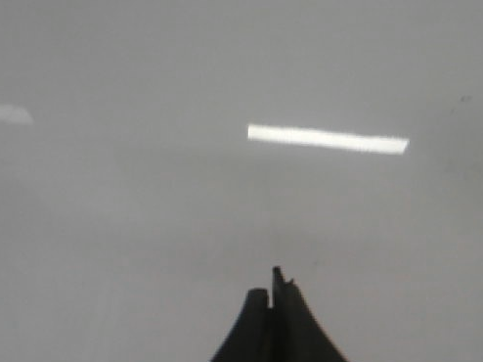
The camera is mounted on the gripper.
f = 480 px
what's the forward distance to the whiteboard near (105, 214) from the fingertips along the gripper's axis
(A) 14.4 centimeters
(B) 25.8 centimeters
(B) 25.8 centimeters
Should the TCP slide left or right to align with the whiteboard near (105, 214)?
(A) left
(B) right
(A) left
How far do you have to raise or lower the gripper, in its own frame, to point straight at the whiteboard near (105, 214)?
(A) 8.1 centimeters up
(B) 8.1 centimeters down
(B) 8.1 centimeters down
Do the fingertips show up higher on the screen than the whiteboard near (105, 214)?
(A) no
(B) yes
(A) no
